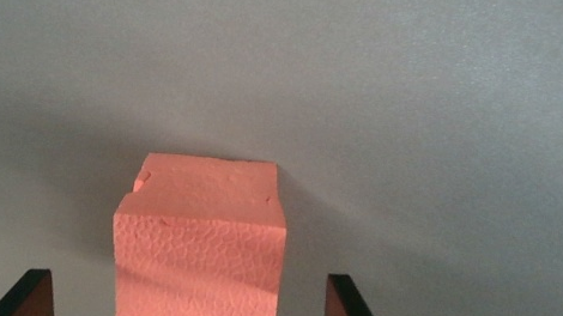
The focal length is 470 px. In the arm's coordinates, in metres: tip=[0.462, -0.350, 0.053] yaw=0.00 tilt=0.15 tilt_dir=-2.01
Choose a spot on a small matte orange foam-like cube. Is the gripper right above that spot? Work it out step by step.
Small matte orange foam-like cube: pixel (200, 230)
Spot straight below the gripper: (190, 300)
Offset right in the image ≈ 0.005 m
Offset up in the image ≈ 0.028 m
Image right, in the arm's axes = (cos(yaw), sin(yaw)) = (cos(0.00), sin(0.00)) = (1.000, 0.000)
Image up, in the arm's axes = (-sin(yaw), cos(yaw)) = (0.000, 1.000)
Move = offset right · image right + offset up · image up = 0.005 · (1.000, 0.000) + 0.028 · (0.000, 1.000) = (0.005, 0.028) m
Target = tip + move = (0.462, -0.350) + (0.005, 0.028) = (0.467, -0.322) m
Length of the move = √(0.005² + 0.028²) = 0.028 m
Lined up (within 0.02 m)? 0.028 ≥ 0.02, so no
